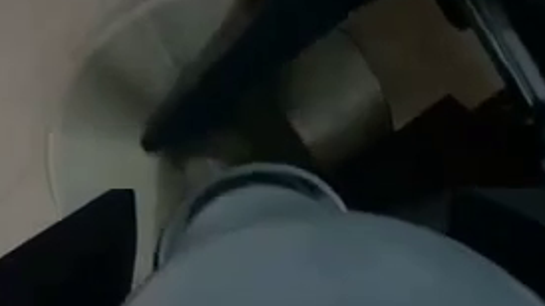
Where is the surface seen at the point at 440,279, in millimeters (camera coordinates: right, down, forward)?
(16, 12, 63)

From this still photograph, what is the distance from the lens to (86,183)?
20.3 cm

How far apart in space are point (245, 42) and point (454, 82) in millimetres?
92

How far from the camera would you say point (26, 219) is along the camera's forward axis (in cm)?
20.6

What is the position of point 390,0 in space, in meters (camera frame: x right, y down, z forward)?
(0.036, -0.048, 0.201)

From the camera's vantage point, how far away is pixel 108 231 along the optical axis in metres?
0.089

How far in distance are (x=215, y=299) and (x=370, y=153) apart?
0.451 ft

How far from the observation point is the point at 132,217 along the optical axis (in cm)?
10.5

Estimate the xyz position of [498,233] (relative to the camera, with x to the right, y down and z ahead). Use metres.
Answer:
(0.031, 0.011, 0.093)

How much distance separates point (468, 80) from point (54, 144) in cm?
13.2

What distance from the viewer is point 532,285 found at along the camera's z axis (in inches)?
3.27

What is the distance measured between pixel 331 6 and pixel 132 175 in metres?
0.097

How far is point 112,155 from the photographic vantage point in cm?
20.1

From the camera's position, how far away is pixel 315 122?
19.6cm

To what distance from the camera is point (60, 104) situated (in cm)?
19.8

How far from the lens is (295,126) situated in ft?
0.631
